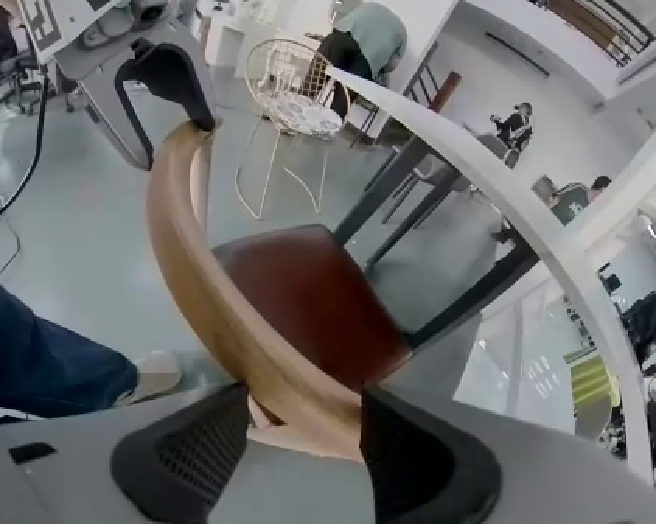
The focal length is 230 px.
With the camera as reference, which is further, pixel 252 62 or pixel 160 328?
pixel 252 62

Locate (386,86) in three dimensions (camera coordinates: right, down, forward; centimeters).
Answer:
(60.2, -171.9, 200.2)

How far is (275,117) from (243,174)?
0.534 meters

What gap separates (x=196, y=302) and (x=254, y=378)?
5.0 centimetres

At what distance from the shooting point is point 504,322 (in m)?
1.267

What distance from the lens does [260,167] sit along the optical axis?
4.535 ft

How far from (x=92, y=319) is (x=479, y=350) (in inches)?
74.24

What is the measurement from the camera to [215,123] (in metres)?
0.202

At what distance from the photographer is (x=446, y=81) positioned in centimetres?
284.0

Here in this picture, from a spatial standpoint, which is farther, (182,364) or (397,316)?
(397,316)

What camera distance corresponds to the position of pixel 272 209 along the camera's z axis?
3.929ft

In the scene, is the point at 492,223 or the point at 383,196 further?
the point at 492,223

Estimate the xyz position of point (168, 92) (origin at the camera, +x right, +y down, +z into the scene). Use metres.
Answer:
(-0.153, -0.171, 0.173)

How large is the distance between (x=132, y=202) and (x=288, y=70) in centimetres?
246.1

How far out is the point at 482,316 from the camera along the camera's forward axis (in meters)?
1.415

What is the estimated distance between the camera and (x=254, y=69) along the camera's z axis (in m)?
2.456

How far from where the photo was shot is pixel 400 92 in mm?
2093

